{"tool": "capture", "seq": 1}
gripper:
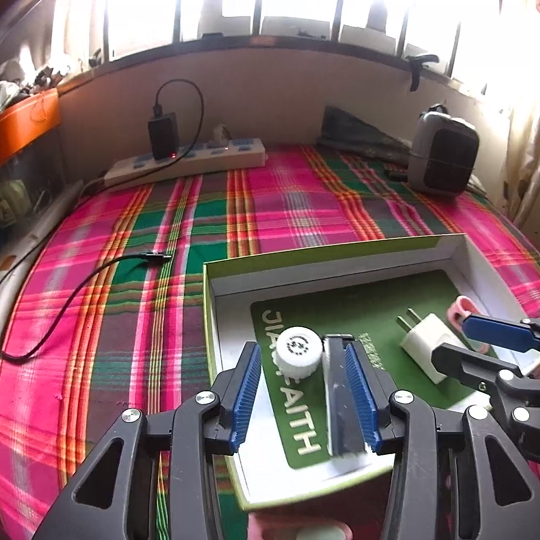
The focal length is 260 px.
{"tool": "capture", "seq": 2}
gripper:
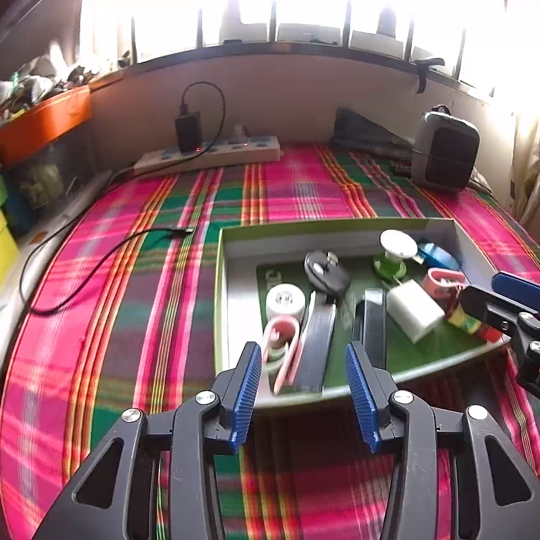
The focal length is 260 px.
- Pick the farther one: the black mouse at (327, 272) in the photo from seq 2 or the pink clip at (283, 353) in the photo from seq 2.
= black mouse
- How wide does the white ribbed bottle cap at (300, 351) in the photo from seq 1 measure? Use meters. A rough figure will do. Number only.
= 0.03
